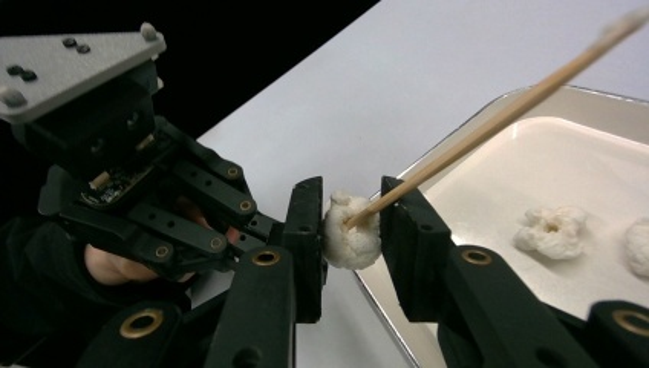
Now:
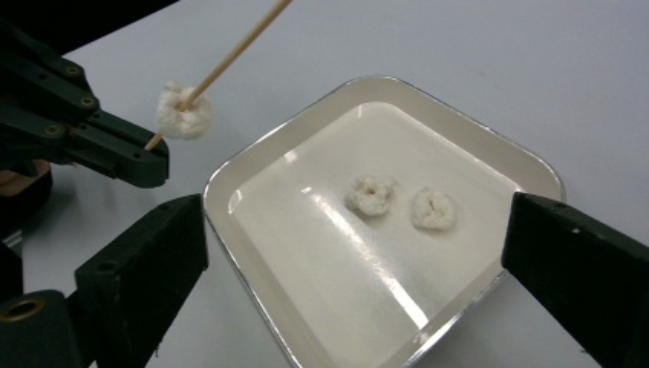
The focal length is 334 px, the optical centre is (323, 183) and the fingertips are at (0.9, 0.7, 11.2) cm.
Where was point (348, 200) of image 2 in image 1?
[520, 240]
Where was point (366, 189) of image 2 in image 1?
[545, 225]
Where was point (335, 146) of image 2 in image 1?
[488, 176]
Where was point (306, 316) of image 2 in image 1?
out of view
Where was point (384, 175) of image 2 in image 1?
[569, 206]
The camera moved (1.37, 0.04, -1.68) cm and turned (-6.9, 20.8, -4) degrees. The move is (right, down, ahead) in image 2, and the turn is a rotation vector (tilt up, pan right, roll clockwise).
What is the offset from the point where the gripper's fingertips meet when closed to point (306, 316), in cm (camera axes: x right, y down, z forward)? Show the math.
In image 1: out of view, so can't triangulate
Depth ≈ 15.8 cm
Right of the camera = (x − centre x) × depth ÷ focal length = (306 − 323) × 15.8 ÷ 334 = -0.8 cm
Down from the camera = (y − centre y) × depth ÷ focal length = (316 − 183) × 15.8 ÷ 334 = 6.3 cm
Offset = (right, down, depth) − fingertips = (-0.8, 6.3, 15.8) − (0.9, 0.7, 11.2) = (-1.7, 5.6, 4.6) cm
Would closing now pinch that exact spot? no
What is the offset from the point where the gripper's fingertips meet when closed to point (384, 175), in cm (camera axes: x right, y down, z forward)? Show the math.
In image 1: (569, 206)
Lens distortion: small
Without the rotation = (569, 206) rotated by (6.9, -20.8, 4) degrees = (415, 175)
Shift in x = 415 − 384 = 31 px
Pixels from centre = 415 − 323 = 92 px
Depth = (focal length × move right − pixels from centre × move ahead) ÷ shift = (334 × 1.37 − 92 × (-1.68)) ÷ 31 = (457.58 − (-154.56)) ÷ 31 = 612.14 ÷ 31 = 19.7 cm
Right of the camera = (x − centre x) × depth ÷ focal length = (384 − 323) × 19.7 ÷ 334 = 3.6 cm
Down from the camera = (y − centre y) × depth ÷ focal length = (175 − 183) × 19.7 ÷ 334 = -0.5 cm
Offset = (right, down, depth) − fingertips = (3.6, -0.5, 19.7) − (0.9, 0.7, 11.2) = (2.7, -1.2, 8.5) cm
Would closing now pinch that exact spot? no
